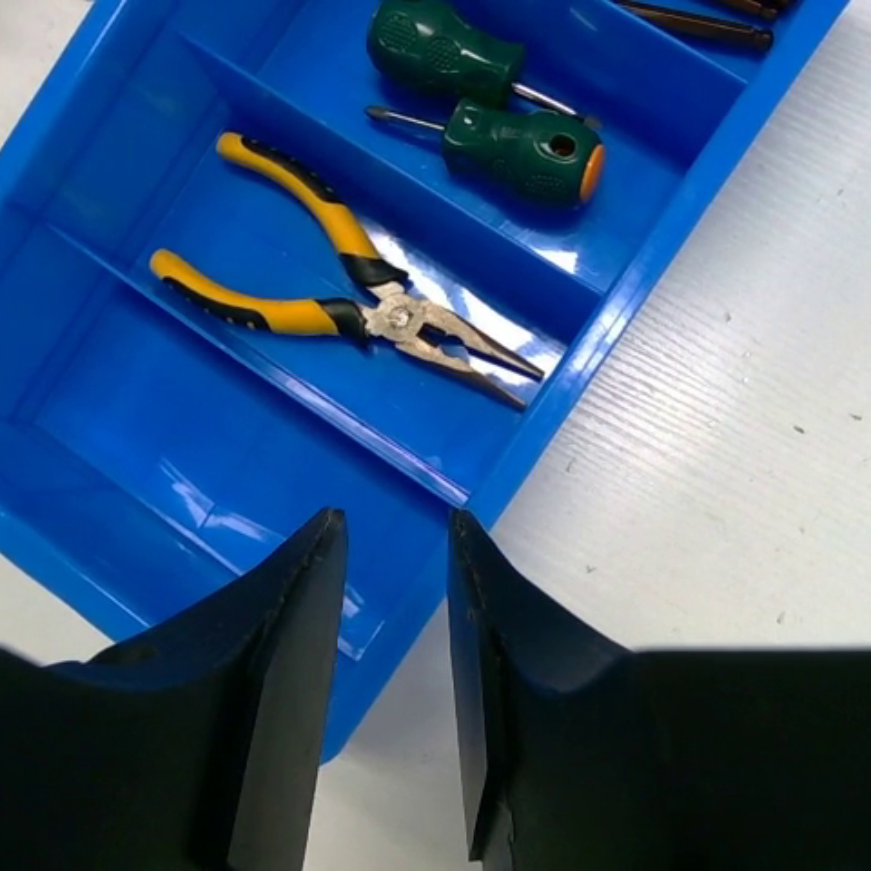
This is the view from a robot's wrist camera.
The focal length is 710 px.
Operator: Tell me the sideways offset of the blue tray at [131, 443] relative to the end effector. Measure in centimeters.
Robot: 12.0 left
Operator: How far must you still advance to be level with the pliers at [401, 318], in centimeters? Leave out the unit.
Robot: 13.2
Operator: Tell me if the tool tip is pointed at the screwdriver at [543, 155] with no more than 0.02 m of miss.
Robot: No
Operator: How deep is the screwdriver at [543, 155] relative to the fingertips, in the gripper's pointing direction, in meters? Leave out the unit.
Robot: 0.159
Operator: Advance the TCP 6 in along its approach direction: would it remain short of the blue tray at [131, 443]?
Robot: No
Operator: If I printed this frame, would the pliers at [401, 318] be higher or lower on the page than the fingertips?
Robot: Higher
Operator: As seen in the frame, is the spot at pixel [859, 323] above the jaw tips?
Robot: Yes
